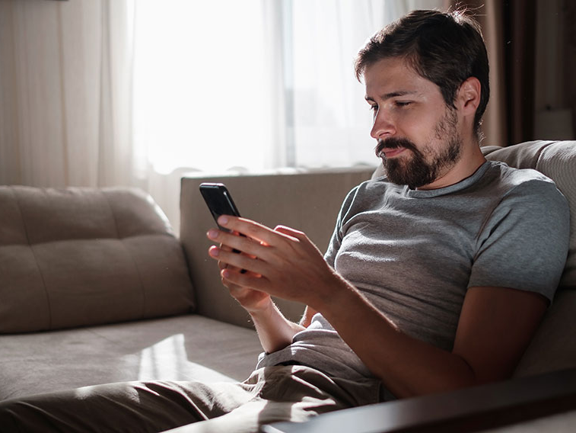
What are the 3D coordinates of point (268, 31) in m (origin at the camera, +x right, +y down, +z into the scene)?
(-0.09, -0.79, 3.04)

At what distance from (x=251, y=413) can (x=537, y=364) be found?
1.36 ft

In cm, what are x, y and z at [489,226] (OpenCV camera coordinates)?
(32, 1, 111)

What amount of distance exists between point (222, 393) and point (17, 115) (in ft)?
6.31

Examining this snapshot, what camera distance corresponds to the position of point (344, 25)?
10.4 ft

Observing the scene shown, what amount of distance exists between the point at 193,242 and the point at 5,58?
1.03m

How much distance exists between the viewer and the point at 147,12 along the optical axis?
2.85 m

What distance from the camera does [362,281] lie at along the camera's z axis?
4.15 ft

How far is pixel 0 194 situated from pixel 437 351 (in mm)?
1834

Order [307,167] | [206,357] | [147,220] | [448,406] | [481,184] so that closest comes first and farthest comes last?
[448,406] < [481,184] < [206,357] < [147,220] < [307,167]

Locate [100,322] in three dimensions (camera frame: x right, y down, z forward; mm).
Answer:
(-621, 351, 2330)

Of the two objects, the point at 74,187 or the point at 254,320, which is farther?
the point at 74,187

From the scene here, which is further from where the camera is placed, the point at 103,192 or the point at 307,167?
the point at 307,167

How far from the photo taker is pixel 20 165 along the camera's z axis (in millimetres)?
2753

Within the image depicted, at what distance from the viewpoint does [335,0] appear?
123 inches

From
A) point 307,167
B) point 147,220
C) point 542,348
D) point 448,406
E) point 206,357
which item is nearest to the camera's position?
point 448,406

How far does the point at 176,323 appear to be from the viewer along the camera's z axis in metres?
2.33

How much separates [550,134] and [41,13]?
2272 mm

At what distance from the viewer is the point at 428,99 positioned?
127 cm

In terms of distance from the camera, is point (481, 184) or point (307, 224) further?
point (307, 224)

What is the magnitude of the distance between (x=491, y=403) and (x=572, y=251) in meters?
0.59

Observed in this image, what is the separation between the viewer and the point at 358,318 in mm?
1033

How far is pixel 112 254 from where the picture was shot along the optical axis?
7.85 ft
